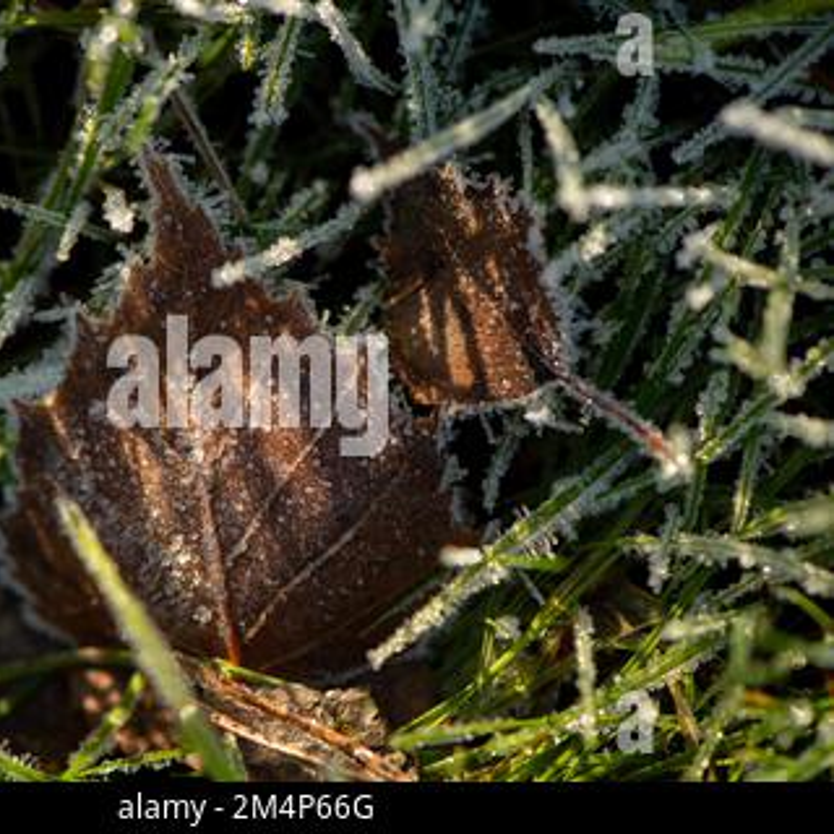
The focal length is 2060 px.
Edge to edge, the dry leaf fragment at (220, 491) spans 41 mm.
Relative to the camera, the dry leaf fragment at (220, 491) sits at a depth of 193 mm.
